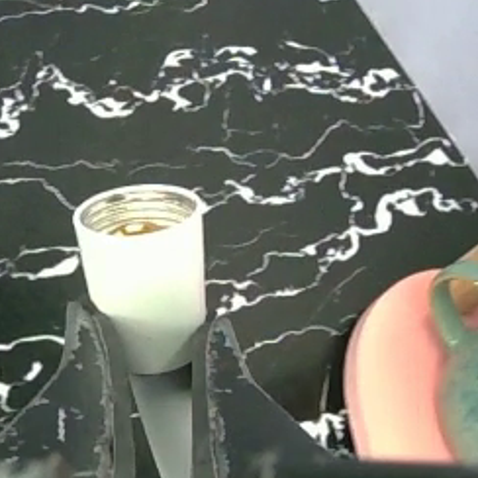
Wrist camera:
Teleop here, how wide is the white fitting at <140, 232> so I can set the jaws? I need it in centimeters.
2.1
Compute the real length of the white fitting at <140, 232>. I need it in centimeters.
3.4
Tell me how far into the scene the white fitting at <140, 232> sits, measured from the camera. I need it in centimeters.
13.9
